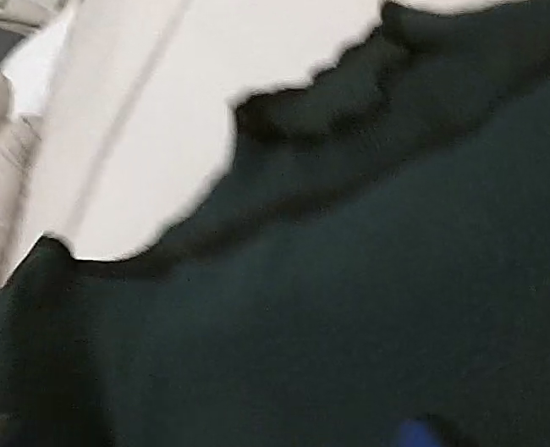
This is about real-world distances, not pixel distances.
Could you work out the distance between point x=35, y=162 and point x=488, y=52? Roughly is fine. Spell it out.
eight hundred eighteen millimetres
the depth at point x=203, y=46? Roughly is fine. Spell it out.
three hundred eighty-six millimetres
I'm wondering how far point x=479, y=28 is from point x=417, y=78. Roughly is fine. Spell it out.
thirty-one millimetres
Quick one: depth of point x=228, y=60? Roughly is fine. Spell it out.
three hundred thirty-nine millimetres
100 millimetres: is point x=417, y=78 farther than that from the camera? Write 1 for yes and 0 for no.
1
